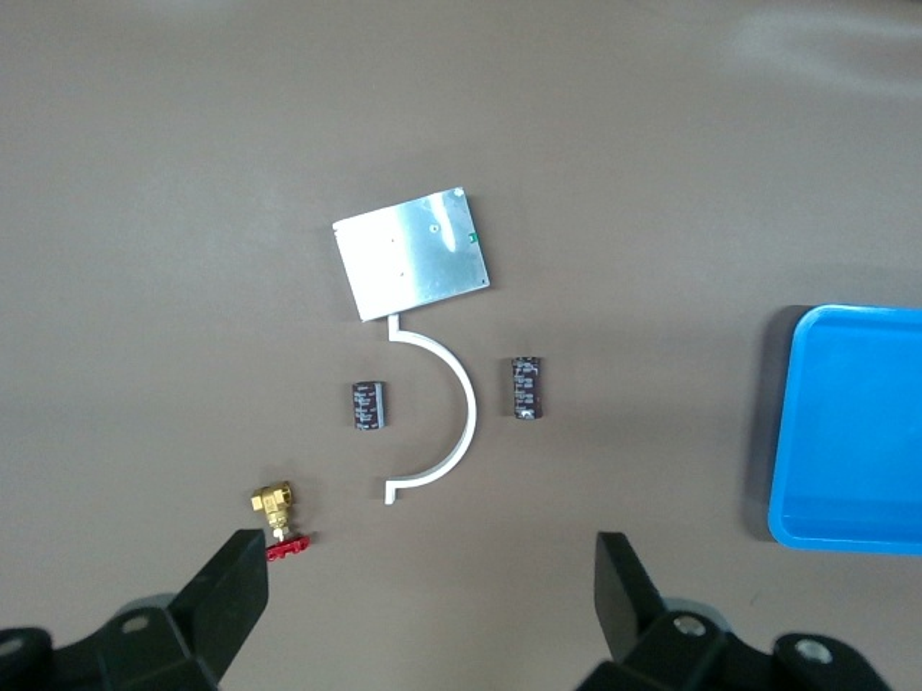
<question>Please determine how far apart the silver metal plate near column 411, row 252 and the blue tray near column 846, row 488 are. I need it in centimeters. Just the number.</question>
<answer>54.3</answer>
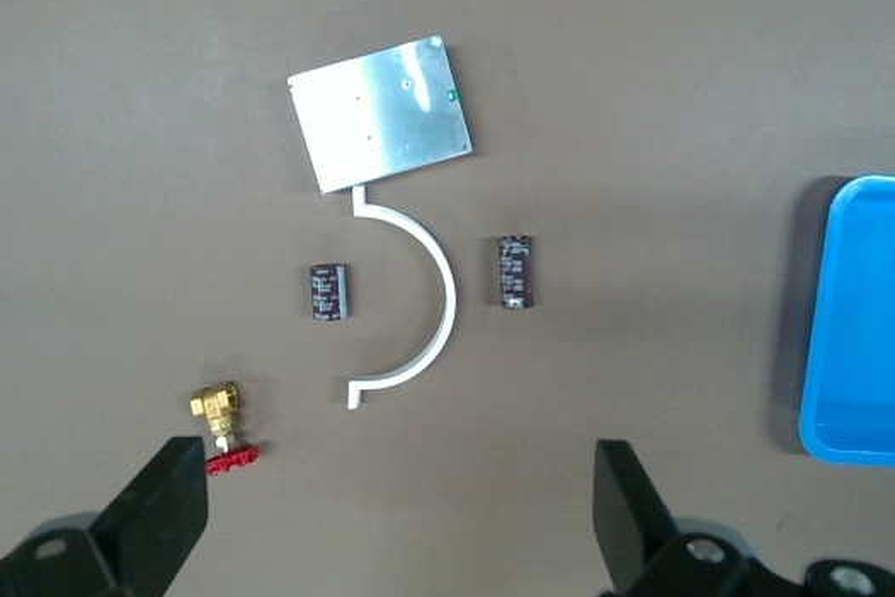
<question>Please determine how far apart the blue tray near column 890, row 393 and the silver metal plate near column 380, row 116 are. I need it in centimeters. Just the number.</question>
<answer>54.2</answer>
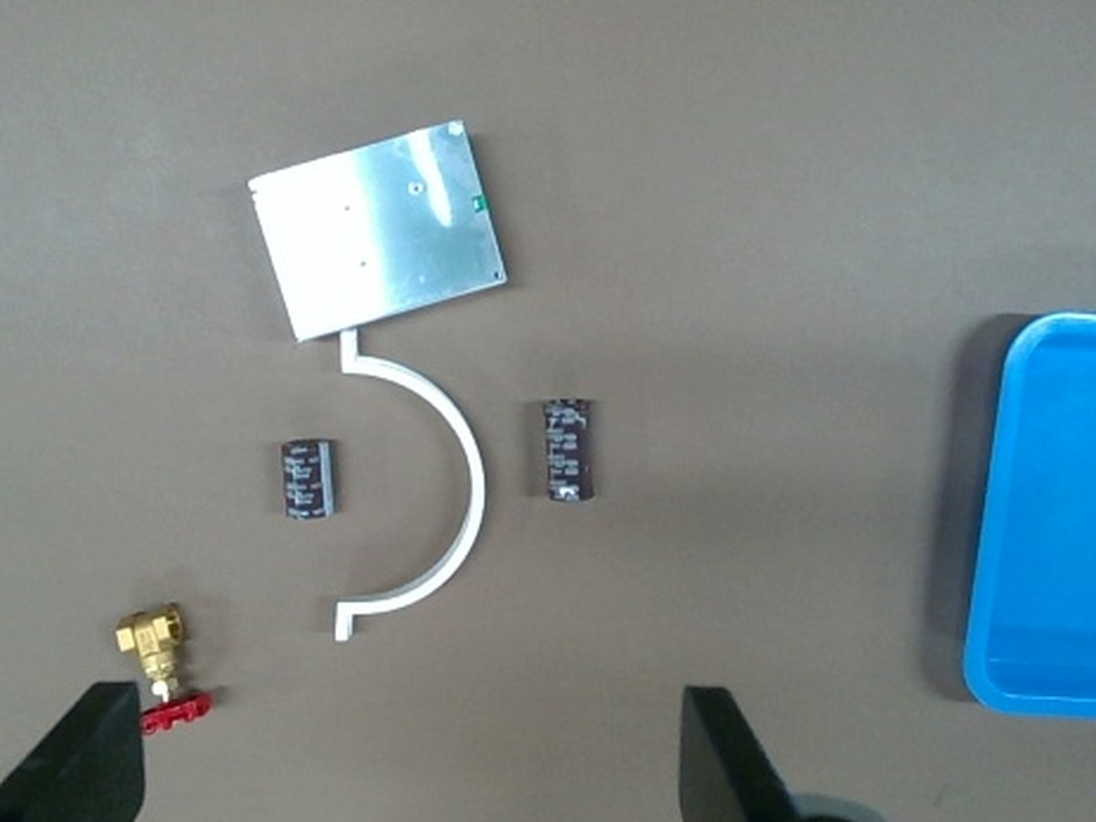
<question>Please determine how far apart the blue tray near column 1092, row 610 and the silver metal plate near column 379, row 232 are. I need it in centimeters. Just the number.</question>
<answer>54.0</answer>
